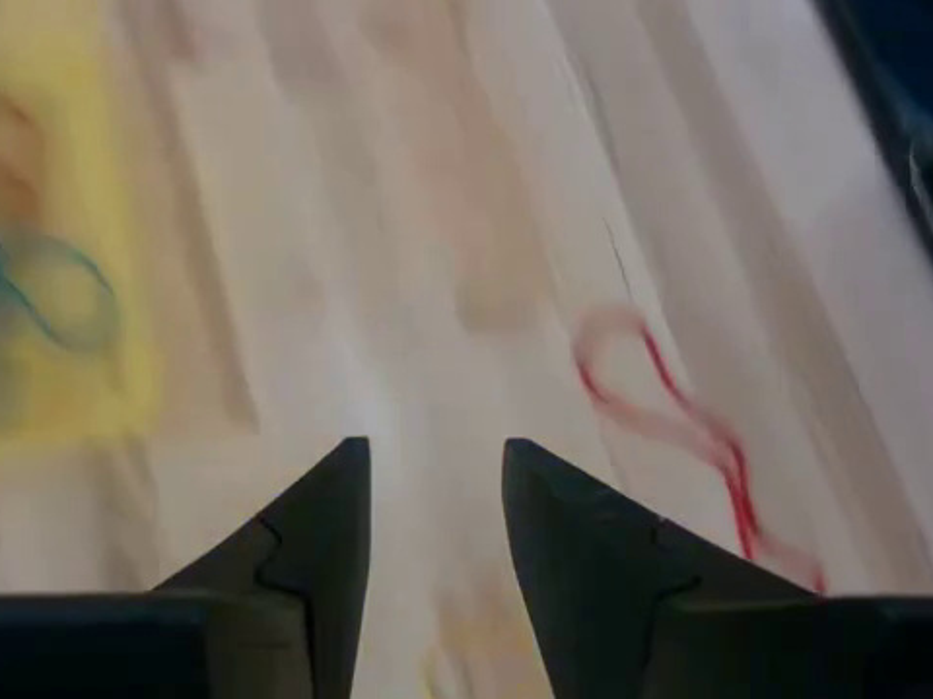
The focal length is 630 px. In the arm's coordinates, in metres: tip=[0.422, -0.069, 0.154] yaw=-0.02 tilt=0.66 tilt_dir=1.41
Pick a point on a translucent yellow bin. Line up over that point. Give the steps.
Translucent yellow bin: pixel (16, 45)
Where the gripper would land: (371, 512)
Offset right in the image ≈ -0.151 m
Offset up in the image ≈ 0.185 m
Image right, in the arm's axes = (cos(yaw), sin(yaw)) = (cos(-0.02), sin(-0.02)) = (1.000, -0.020)
Image up, in the arm's axes = (-sin(yaw), cos(yaw)) = (0.020, 1.000)
Move = offset right × image right + offset up × image up = -0.151 × (1.000, -0.020) + 0.185 × (0.020, 1.000) = (-0.147, 0.188) m
New position = tip + move = (0.422, -0.069) + (-0.147, 0.188) = (0.275, 0.119) m
Distance to move = √((-0.147)² + 0.188²) = 0.239 m
Lined up to begin with (within 0.02 m)? 0.239 ≥ 0.02, so no
